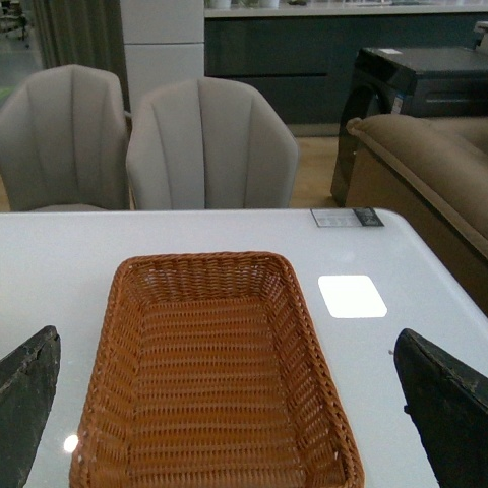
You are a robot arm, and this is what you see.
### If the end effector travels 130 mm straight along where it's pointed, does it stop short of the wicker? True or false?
True

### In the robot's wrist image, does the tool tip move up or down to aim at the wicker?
I'd say down.

